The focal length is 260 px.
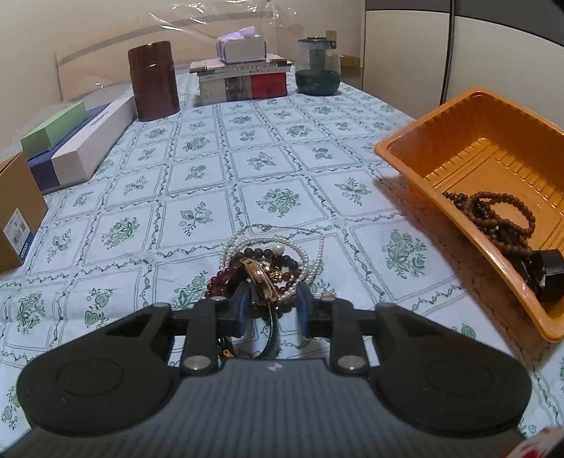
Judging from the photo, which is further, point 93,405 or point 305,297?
point 305,297

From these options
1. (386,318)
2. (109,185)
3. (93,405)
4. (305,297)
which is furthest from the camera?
(109,185)

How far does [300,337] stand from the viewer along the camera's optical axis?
0.155 m

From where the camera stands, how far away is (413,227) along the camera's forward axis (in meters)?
0.232

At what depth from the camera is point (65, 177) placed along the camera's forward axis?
11.98 inches

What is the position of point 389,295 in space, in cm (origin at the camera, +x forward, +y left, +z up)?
(17.9, -7.9, -4.9)

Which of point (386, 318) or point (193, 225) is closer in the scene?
point (386, 318)

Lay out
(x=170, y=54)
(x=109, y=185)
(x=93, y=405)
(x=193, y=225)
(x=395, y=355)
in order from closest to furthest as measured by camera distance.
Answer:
(x=93, y=405) → (x=395, y=355) → (x=193, y=225) → (x=109, y=185) → (x=170, y=54)

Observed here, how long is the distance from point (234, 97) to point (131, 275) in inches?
20.62

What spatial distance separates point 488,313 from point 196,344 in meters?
0.208

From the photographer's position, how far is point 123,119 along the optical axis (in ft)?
1.535

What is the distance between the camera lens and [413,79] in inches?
49.70

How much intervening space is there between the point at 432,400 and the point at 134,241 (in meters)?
0.252

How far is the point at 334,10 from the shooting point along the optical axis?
4.613 feet

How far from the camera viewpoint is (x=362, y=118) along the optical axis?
47.3 cm

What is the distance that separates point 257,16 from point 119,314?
1.838m

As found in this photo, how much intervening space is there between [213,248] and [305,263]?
0.256 ft

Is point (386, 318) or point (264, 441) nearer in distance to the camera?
point (264, 441)

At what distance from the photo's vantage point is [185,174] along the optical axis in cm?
31.5

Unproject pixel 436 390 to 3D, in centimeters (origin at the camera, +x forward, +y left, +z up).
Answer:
(4.4, -3.5, -3.7)

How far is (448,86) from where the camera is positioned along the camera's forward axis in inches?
40.83

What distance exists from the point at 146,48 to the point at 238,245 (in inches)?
21.00

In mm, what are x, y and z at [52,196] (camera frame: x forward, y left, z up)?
(298, 364, 49)
